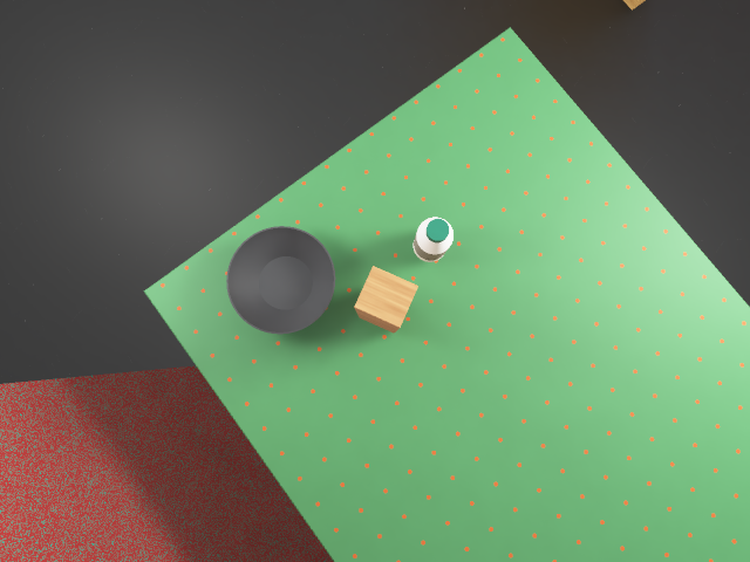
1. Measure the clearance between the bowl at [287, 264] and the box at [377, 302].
Approximately 2 inches.
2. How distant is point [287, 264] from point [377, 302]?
Approximately 10 inches.
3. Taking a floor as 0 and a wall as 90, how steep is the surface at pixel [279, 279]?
Approximately 0 deg.
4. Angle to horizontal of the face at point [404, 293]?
Approximately 0 deg.
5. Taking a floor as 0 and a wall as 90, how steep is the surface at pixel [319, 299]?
Approximately 47 deg.
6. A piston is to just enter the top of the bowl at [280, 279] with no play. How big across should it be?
Approximately 6 inches.
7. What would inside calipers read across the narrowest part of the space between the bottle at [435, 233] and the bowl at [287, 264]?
Approximately 5 inches.
